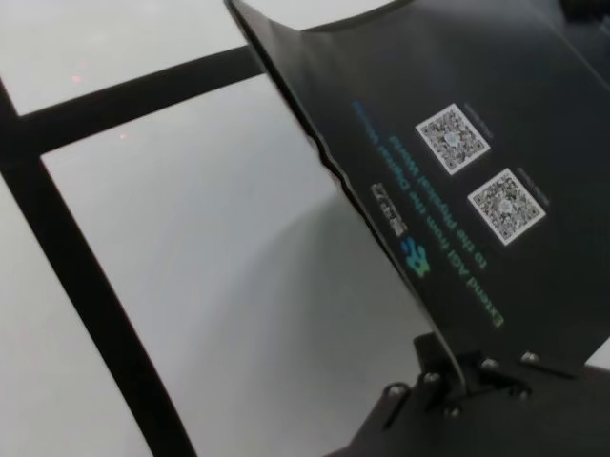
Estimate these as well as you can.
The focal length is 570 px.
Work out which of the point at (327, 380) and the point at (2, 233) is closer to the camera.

The point at (2, 233) is closer.

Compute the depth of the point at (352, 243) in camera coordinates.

The point at (352, 243) sits about 28.3cm away.

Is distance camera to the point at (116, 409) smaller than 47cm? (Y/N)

Y.

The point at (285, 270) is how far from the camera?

That's 26.5cm.

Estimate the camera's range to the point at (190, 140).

Roughly 26.0cm.

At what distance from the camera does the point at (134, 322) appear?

Roughly 23.2cm from the viewpoint.

